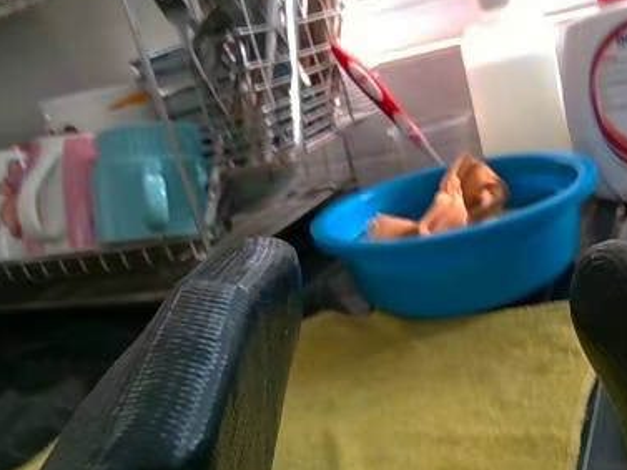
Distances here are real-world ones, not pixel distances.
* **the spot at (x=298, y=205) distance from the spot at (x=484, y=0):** 0.225 m
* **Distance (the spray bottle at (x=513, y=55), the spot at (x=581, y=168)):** 0.136 m
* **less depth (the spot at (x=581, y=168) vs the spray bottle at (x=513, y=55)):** the spot at (x=581, y=168)
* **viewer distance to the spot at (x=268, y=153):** 0.457 m
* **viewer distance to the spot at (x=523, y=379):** 0.267 m
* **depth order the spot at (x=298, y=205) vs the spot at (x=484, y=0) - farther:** the spot at (x=298, y=205)
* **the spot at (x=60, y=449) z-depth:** 0.062 m
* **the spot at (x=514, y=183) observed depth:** 0.435 m
